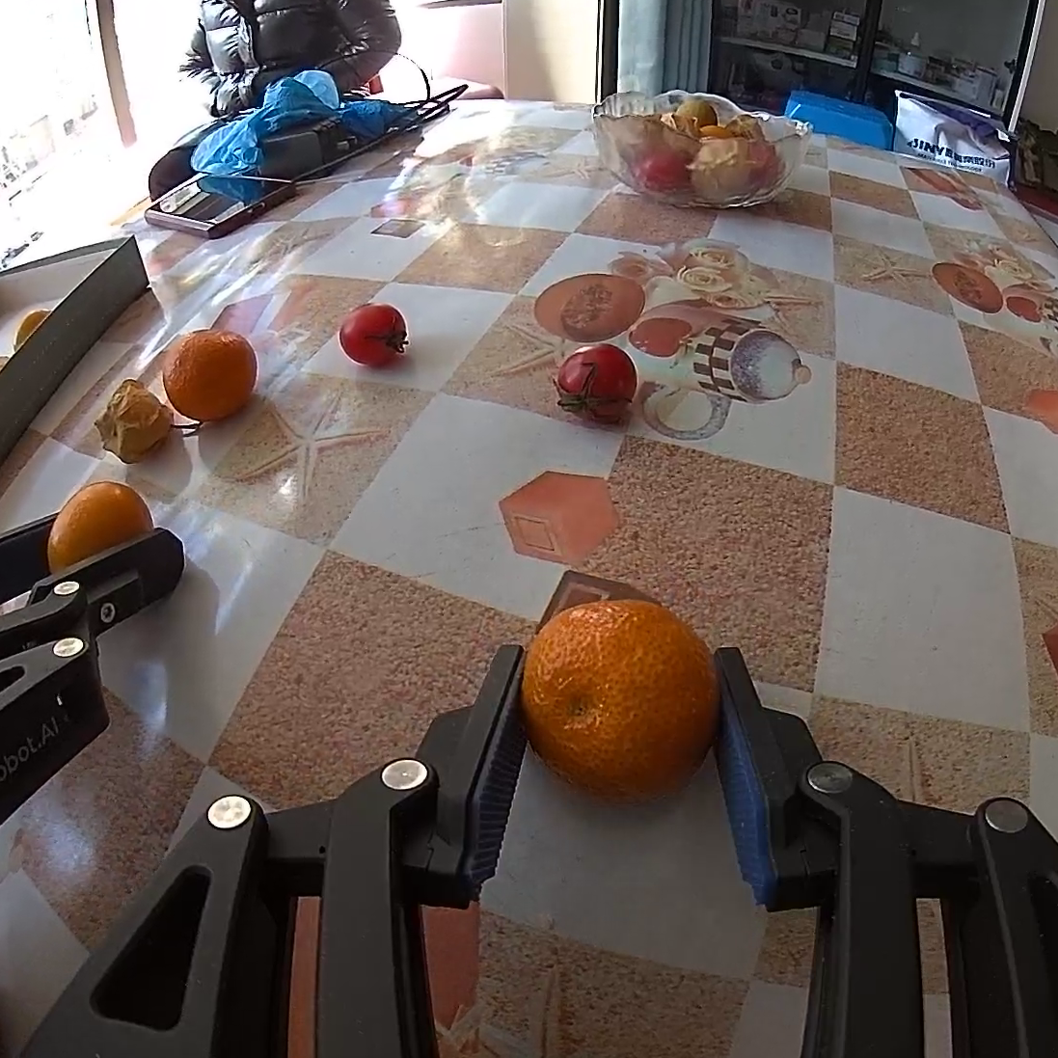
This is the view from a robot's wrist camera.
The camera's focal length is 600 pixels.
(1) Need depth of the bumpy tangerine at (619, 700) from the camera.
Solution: Approx. 9.5 centimetres.
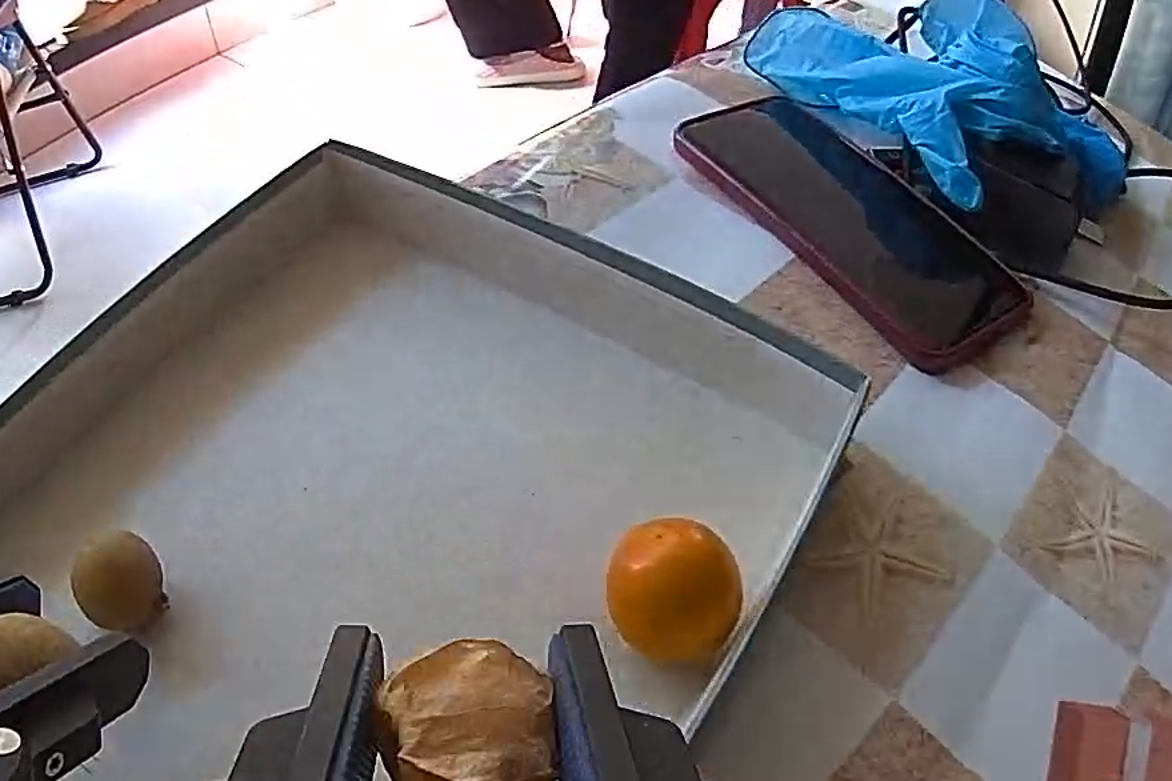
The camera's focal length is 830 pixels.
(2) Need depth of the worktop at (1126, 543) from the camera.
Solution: Approx. 20.8 centimetres.
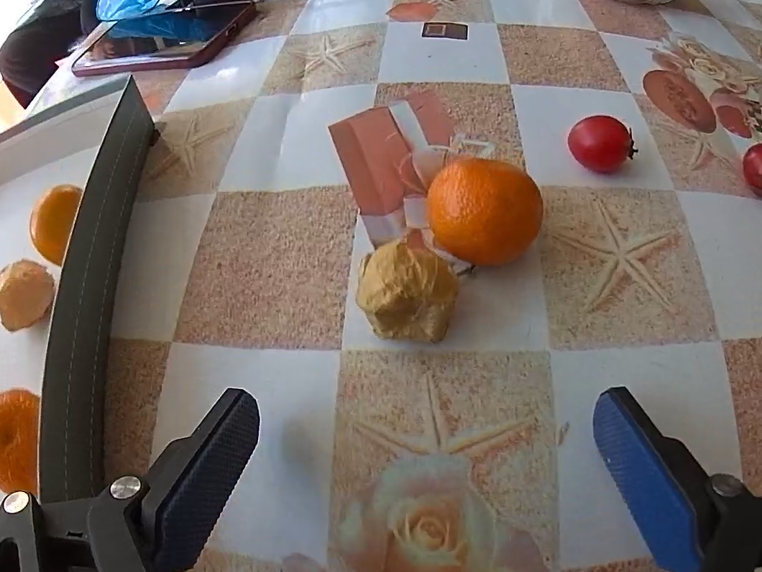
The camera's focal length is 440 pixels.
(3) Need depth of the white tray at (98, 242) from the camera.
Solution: Approx. 13.8 centimetres.
